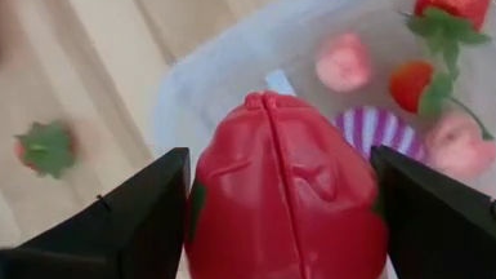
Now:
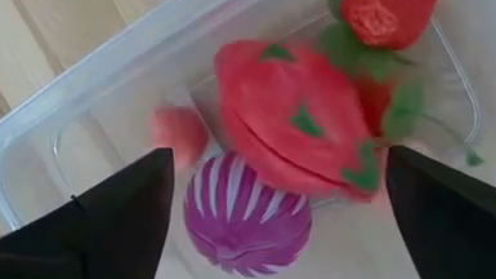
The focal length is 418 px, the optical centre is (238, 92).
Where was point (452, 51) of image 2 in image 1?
out of view
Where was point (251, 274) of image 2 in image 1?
hidden
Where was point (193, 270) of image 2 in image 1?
hidden
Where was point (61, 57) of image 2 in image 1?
[171, 44]
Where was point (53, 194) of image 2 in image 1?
hidden
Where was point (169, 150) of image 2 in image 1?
on the gripper
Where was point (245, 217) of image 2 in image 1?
hidden
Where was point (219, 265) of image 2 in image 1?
hidden
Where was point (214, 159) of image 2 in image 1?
hidden
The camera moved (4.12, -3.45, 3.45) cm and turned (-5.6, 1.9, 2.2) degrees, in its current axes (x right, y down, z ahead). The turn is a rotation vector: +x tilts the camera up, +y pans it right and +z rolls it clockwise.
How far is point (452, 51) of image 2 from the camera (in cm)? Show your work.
Match in image 1: out of view, so can't triangulate
Depth by eye ~ 16.2 cm
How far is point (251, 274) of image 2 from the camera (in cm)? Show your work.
Match in image 1: hidden, so can't triangulate
Depth by eye ~ 16.6 cm
